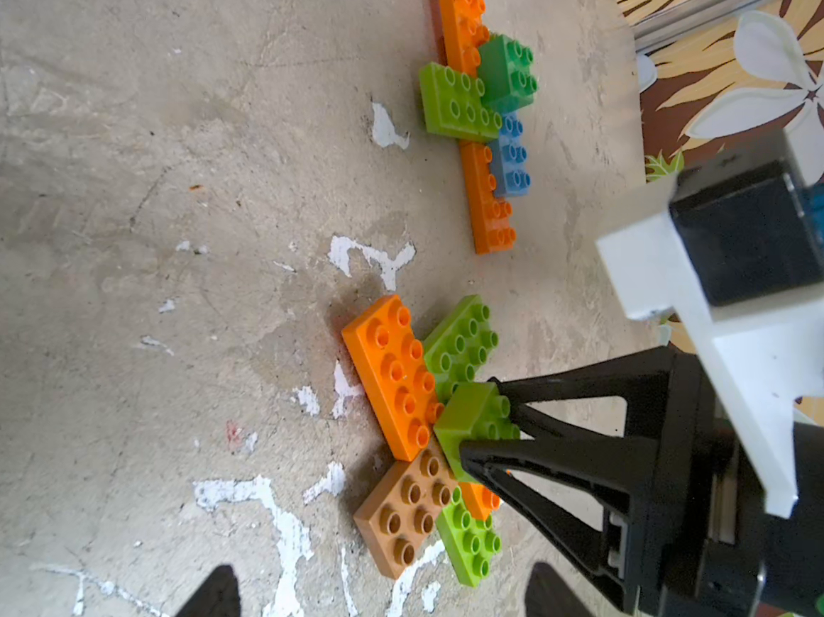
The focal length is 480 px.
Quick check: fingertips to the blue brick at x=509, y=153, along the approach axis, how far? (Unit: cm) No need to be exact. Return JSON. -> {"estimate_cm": 25}
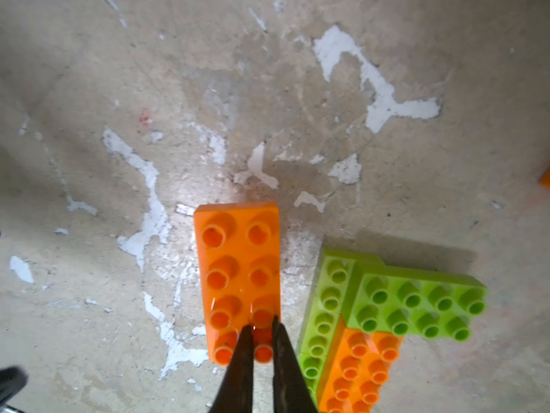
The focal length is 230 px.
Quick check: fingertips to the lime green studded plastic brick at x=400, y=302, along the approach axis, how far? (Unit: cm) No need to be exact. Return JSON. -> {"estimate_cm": 2}
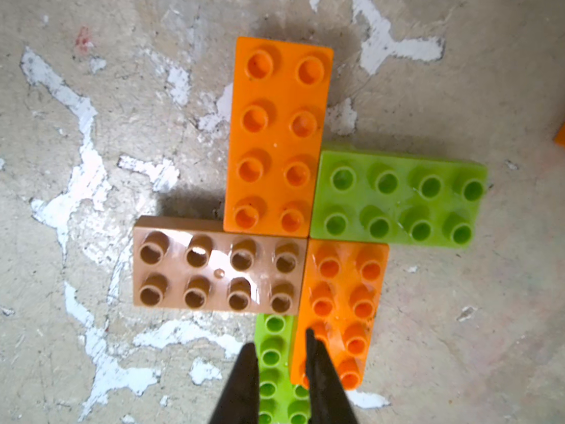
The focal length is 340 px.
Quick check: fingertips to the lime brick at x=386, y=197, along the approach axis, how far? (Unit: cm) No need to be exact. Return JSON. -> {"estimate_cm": 5}
